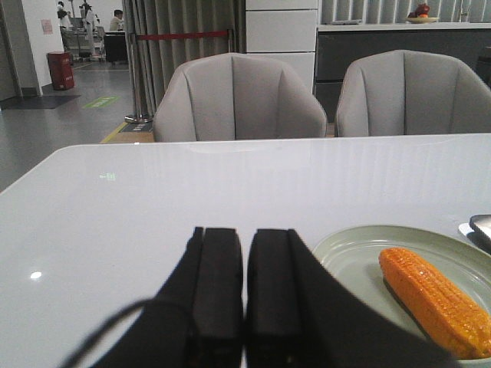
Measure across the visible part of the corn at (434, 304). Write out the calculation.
Physical size: about 4.6 cm
Endpoints: (419, 322), (453, 283)
Size in the image = sqrt((453 - 419)^2 + (322 - 283)^2) = 52 px
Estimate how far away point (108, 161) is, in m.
0.78
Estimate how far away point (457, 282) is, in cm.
38.5
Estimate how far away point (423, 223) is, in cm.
51.7
